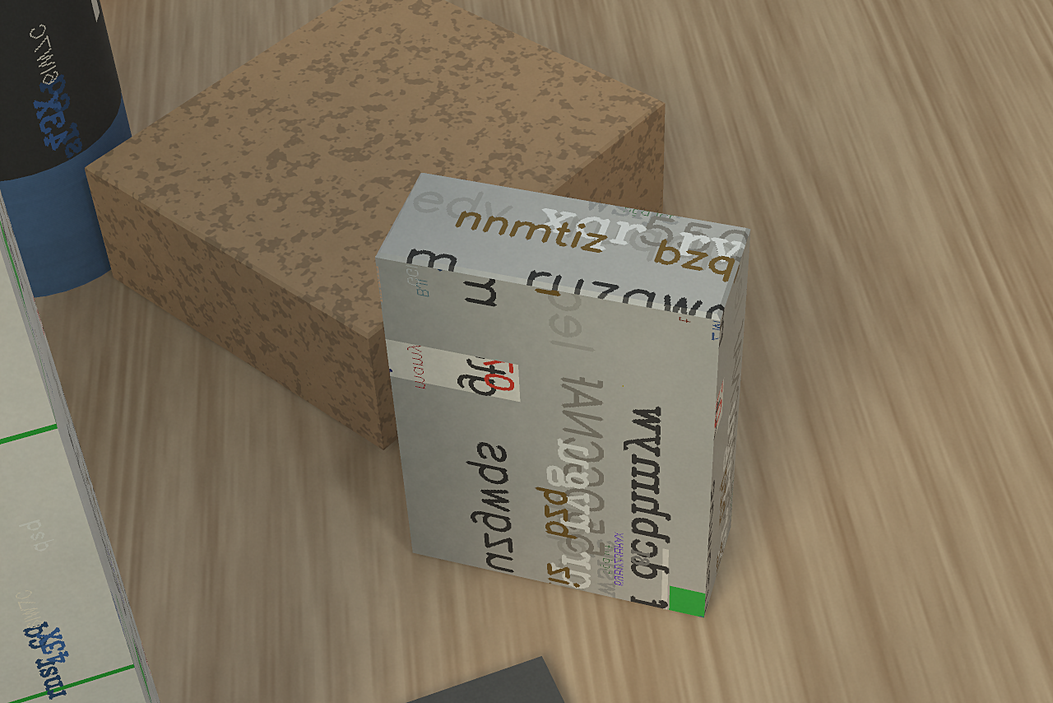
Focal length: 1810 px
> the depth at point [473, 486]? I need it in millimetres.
392
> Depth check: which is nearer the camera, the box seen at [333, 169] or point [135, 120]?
box seen at [333, 169]
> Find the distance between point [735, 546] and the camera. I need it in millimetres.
415
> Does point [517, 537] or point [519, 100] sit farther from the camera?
point [519, 100]
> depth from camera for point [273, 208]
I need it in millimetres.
445
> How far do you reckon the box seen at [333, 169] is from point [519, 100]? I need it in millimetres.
54
